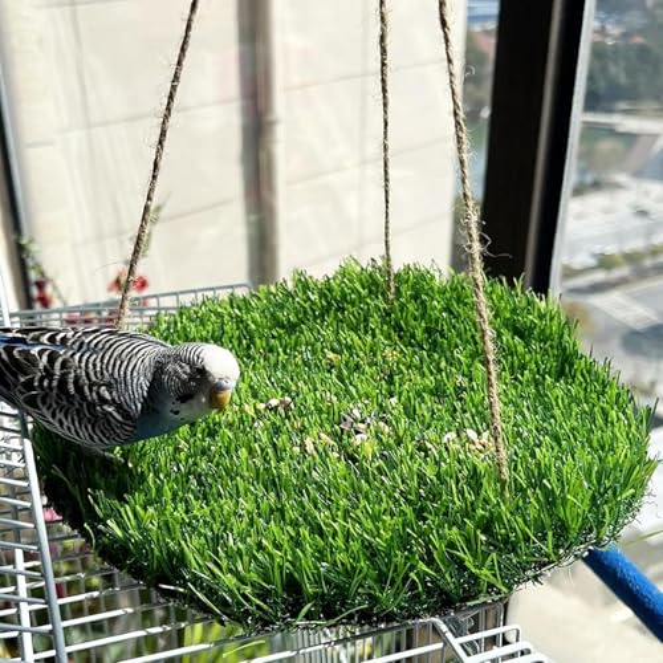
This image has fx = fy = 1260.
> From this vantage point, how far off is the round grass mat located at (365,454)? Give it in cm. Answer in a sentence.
The camera is separated from the round grass mat located at (365,454) by 51.7 cm.
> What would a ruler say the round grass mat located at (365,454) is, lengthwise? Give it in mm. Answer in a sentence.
At full length, the round grass mat located at (365,454) measures close to 240 mm.
